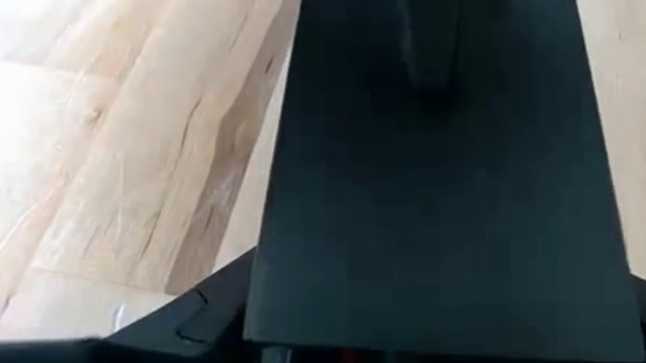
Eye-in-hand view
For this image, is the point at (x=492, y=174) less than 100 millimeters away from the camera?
Yep
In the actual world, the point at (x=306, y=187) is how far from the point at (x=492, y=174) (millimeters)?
Around 28 millimeters.
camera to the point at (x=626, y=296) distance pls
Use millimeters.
Around 60 millimeters.
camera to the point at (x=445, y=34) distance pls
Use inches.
It's about 2.7 inches away.
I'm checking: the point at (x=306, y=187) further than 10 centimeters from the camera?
Nope
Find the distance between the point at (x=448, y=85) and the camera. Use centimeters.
Roughly 7.7 centimeters.
